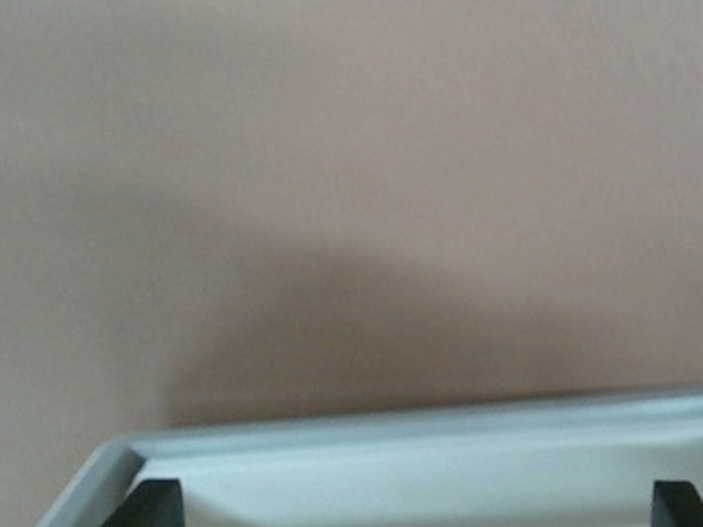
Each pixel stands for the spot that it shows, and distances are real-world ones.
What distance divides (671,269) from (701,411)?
0.061 meters

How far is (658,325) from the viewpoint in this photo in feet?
1.048

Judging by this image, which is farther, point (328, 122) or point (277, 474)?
point (277, 474)

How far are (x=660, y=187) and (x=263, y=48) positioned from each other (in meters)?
0.164

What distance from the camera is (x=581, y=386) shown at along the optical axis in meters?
0.334

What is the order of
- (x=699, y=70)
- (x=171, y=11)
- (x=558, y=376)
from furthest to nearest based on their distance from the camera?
(x=558, y=376) → (x=171, y=11) → (x=699, y=70)

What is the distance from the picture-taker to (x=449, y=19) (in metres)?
0.293

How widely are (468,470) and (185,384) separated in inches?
5.04

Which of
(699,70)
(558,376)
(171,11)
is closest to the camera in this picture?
(699,70)

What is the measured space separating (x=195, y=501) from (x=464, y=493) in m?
0.111

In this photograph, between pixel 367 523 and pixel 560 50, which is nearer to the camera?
pixel 560 50

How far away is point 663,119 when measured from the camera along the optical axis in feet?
0.958

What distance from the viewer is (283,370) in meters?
0.352

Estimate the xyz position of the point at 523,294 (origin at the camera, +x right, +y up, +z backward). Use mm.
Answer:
(71, -13, -324)

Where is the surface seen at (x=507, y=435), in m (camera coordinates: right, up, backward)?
(0.064, -0.071, -0.325)

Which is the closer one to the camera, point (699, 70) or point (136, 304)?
point (699, 70)

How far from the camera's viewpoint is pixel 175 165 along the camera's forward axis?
328 millimetres

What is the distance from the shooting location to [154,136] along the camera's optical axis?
32.6cm

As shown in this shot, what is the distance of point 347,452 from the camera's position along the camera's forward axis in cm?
33.5

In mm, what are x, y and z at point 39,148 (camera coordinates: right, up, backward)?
(-123, 46, -335)

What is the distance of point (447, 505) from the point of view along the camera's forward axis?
13.12 inches

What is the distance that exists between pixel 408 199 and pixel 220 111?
81 mm

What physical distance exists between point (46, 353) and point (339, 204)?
0.481ft
